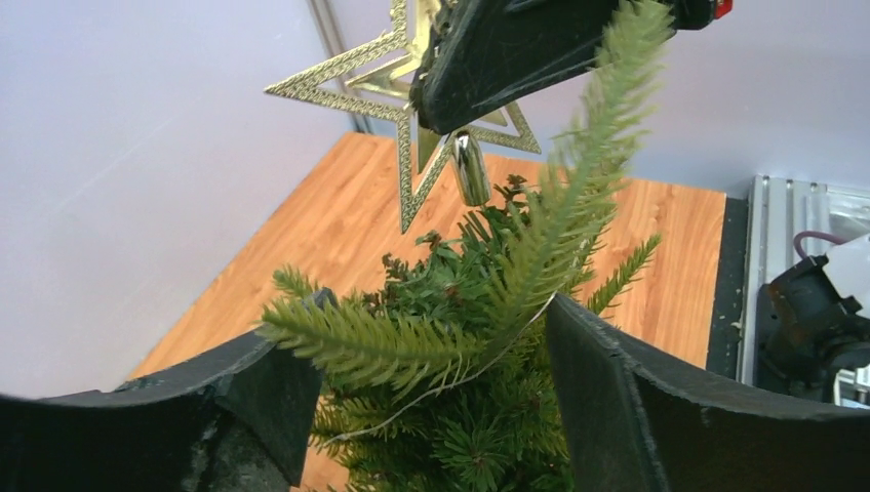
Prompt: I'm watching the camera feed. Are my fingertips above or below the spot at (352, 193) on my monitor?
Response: below

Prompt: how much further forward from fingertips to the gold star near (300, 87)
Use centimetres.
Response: 2.0 cm

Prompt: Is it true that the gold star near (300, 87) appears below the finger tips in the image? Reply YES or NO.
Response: NO

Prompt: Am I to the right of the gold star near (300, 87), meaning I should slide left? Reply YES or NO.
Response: YES

